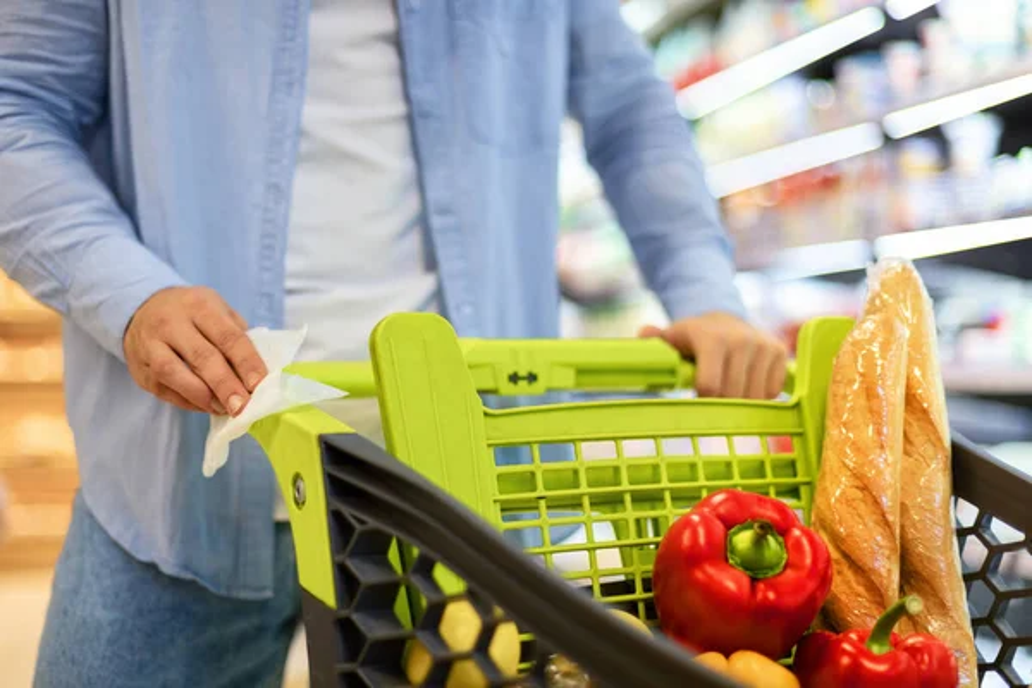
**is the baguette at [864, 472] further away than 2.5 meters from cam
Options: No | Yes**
No

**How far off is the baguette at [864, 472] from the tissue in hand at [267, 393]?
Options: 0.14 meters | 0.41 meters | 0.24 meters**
0.41 meters

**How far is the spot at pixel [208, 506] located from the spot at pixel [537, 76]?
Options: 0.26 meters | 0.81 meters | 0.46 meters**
0.46 meters

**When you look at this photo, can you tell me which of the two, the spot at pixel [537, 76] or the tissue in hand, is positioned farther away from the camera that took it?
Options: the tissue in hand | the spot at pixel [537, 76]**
the spot at pixel [537, 76]

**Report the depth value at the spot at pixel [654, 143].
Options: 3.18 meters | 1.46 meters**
1.46 meters

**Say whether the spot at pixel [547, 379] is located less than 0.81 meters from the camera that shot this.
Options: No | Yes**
No

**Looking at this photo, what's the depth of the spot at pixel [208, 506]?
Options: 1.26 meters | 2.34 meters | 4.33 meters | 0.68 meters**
1.26 meters

